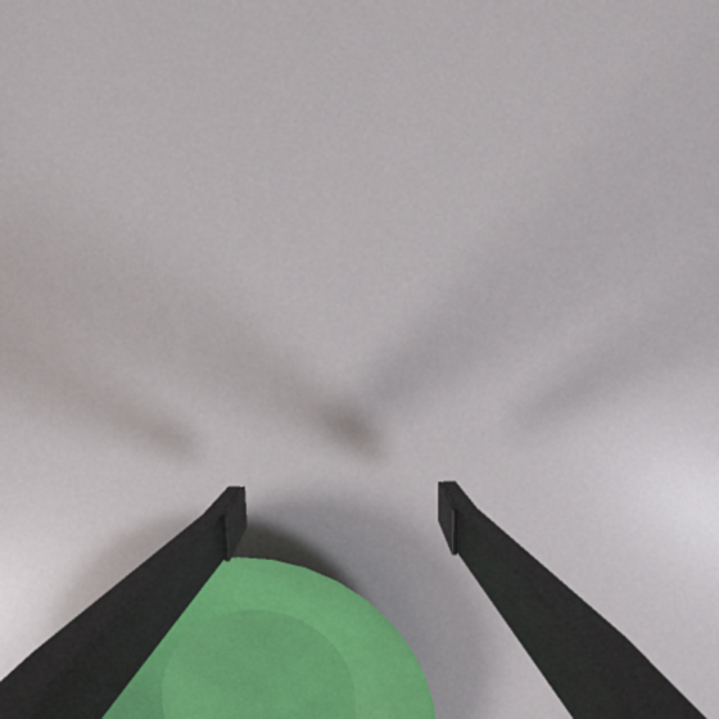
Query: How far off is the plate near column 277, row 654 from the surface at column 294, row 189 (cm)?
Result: 23cm
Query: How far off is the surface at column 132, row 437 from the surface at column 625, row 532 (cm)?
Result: 25cm
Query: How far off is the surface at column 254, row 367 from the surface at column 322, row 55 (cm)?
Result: 14cm
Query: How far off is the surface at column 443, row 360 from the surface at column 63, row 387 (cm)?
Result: 18cm
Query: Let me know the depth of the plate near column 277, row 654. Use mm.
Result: 205mm
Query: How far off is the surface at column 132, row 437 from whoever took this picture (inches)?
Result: 8in
